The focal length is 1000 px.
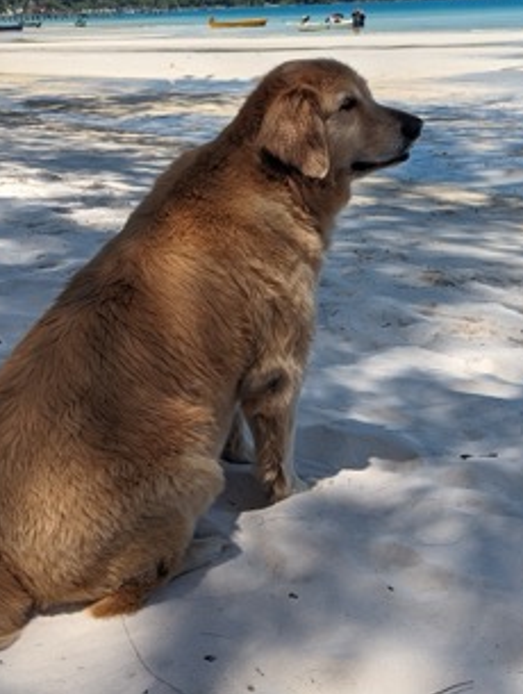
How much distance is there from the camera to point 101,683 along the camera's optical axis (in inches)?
87.1

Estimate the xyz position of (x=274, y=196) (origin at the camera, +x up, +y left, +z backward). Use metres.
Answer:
(0.46, -0.04, -3.05)

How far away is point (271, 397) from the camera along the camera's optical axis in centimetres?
293

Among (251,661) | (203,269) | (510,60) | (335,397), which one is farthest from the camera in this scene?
(510,60)

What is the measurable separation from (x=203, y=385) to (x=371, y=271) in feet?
11.0

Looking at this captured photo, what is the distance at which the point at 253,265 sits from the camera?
9.45ft

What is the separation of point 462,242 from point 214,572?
4704 millimetres

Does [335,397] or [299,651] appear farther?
[335,397]

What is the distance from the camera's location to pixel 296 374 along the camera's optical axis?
9.71 ft

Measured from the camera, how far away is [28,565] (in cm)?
236

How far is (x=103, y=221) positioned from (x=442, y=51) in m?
31.1

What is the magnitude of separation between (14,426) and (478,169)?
9.58 m

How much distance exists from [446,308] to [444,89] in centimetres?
1671

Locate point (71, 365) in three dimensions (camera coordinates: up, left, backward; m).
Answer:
(-0.04, 0.46, -2.48)

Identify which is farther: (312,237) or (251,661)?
(312,237)

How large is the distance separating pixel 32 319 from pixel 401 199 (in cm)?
497

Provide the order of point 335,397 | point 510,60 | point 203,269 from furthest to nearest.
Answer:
point 510,60 > point 335,397 > point 203,269

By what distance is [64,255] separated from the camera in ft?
18.6

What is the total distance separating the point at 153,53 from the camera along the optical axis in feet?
134

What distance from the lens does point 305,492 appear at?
309 centimetres

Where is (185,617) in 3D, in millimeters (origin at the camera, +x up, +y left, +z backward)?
(-632, 177, -2438)

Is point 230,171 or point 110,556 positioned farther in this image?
point 230,171

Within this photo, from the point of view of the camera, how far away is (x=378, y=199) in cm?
875
